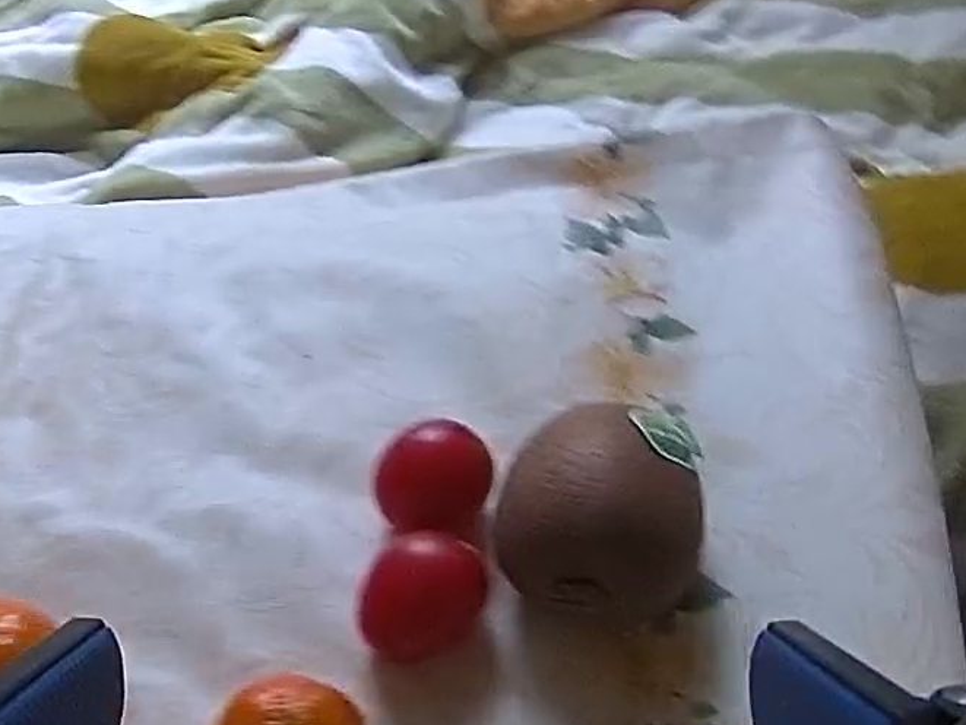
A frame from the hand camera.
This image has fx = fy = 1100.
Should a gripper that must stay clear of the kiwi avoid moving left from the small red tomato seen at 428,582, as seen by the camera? no
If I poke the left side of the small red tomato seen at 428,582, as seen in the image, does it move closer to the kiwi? yes
